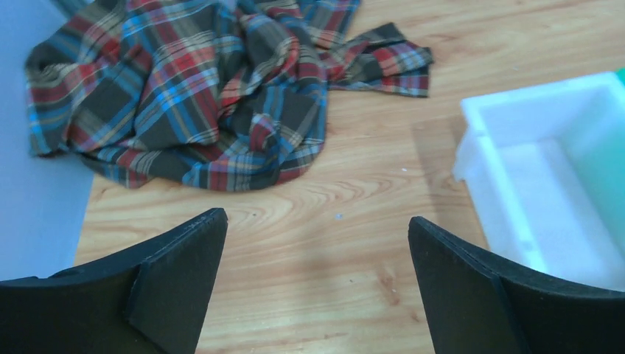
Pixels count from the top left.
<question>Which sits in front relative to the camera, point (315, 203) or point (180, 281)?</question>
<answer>Point (180, 281) is closer to the camera.</answer>
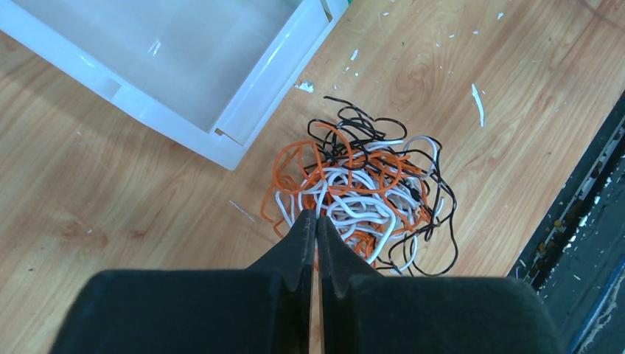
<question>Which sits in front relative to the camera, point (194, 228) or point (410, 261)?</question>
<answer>Point (194, 228) is closer to the camera.</answer>
